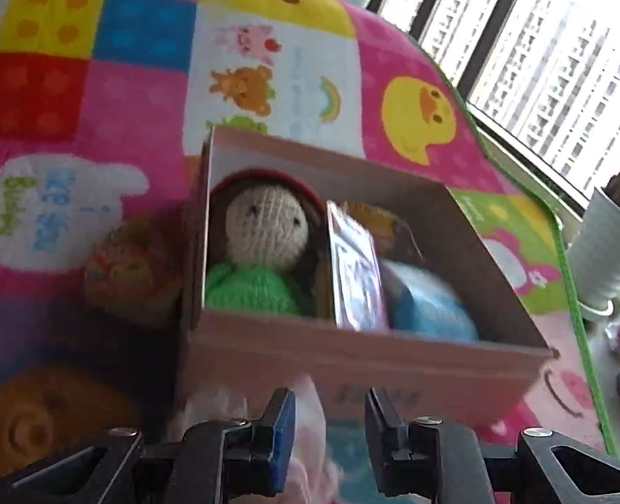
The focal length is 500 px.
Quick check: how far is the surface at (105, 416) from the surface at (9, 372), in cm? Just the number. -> 5.6
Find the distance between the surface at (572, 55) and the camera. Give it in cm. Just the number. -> 217.3
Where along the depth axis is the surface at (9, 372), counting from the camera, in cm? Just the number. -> 21.1
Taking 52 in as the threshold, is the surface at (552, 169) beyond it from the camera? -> Yes
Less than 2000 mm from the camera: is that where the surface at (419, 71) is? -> Yes
